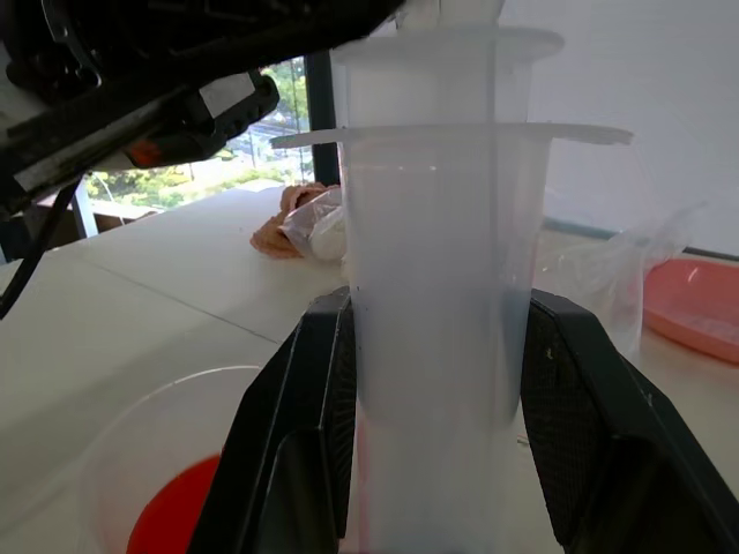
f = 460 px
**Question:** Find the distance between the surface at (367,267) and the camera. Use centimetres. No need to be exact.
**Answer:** Approximately 8 centimetres.

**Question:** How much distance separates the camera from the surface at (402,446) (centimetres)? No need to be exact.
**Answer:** Approximately 9 centimetres.

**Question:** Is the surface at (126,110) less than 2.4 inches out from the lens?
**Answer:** No.

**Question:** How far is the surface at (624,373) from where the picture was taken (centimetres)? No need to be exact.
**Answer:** Approximately 6 centimetres.

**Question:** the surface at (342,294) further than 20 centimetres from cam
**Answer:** No.

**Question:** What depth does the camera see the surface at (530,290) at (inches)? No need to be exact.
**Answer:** Approximately 3 inches.

